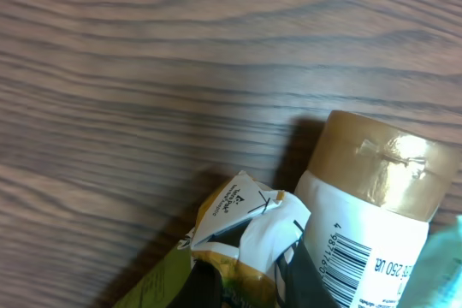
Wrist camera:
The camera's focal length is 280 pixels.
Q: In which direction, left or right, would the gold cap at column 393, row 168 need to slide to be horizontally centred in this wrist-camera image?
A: left
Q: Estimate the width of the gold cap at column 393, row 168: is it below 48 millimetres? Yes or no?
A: yes
